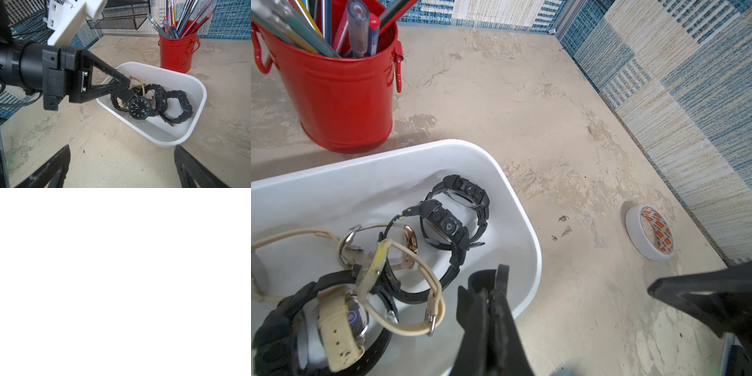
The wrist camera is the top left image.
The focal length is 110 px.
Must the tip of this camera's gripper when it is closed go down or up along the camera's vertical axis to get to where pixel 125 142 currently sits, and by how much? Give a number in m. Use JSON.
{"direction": "down", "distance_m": 0.063}

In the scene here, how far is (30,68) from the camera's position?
0.12 m

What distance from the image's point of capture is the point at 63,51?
0.11 meters

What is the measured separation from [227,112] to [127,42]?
1.634ft

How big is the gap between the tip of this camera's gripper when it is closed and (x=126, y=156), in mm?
173

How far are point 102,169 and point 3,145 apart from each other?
417 millimetres

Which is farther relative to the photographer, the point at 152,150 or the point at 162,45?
the point at 162,45

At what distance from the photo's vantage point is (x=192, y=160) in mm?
77

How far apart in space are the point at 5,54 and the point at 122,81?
14.7 cm

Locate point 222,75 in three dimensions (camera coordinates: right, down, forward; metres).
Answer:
(0.269, -0.047, 0.302)

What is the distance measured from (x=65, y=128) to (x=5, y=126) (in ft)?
1.08

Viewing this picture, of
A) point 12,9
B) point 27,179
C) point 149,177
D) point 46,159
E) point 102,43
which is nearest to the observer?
point 27,179

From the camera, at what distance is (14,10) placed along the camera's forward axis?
43.8 centimetres

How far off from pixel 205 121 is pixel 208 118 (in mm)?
10

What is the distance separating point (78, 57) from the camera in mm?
117

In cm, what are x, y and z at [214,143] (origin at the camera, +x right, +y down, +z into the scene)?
(17.7, 9.2, 21.9)

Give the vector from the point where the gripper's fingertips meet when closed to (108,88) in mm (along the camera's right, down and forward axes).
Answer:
(-25, -59, 80)

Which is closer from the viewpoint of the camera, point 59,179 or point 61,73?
point 59,179

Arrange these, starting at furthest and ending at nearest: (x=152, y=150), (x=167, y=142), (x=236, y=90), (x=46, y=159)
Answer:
1. (x=46, y=159)
2. (x=236, y=90)
3. (x=152, y=150)
4. (x=167, y=142)

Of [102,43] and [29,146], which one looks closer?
[29,146]

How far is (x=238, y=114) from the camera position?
0.776ft

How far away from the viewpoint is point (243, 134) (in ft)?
0.71

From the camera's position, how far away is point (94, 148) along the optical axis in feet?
0.91

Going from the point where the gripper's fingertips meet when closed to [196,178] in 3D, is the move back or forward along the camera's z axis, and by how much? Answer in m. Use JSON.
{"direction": "back", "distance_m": 0.024}

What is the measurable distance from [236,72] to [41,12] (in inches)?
32.07

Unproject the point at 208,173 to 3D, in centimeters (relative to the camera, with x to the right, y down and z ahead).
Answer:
(5.1, 4.6, 6.8)

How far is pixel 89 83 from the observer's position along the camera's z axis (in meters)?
0.15
